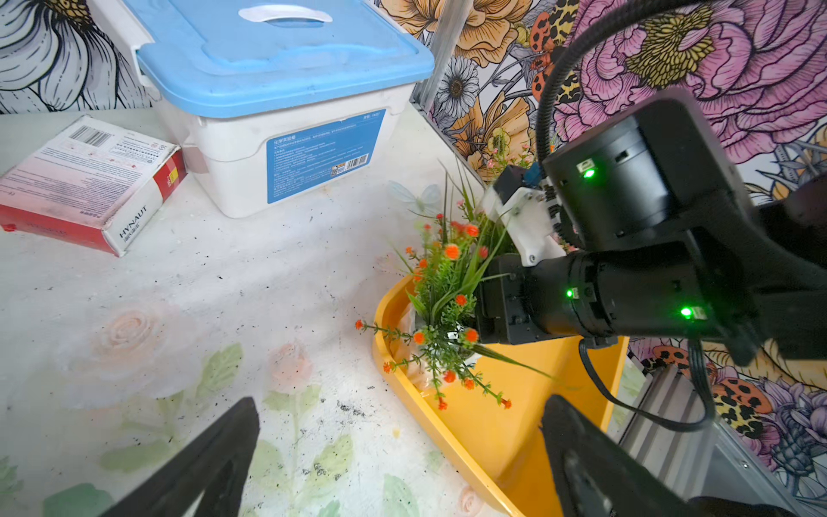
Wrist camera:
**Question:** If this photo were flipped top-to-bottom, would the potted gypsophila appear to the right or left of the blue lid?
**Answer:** right

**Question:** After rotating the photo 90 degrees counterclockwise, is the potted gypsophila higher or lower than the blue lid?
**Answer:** higher

